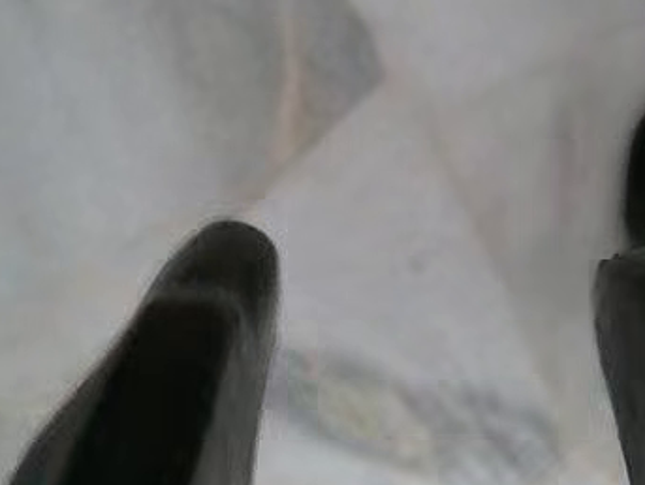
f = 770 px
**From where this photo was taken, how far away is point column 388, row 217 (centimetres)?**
62.8

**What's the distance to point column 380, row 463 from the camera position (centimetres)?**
64.1

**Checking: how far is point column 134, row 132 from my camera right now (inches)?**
26.4

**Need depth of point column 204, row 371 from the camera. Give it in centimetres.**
6.8

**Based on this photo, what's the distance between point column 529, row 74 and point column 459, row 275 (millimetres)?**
171

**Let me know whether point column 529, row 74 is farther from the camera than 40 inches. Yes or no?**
No.

